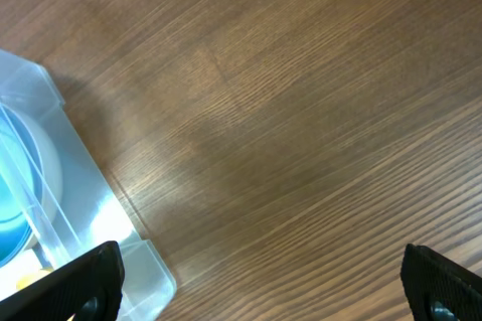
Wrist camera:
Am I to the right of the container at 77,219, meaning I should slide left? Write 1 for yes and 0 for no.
1
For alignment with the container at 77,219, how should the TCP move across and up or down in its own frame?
18.2 centimeters left / 12.4 centimeters down.
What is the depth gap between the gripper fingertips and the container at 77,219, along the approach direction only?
17.2 centimeters.
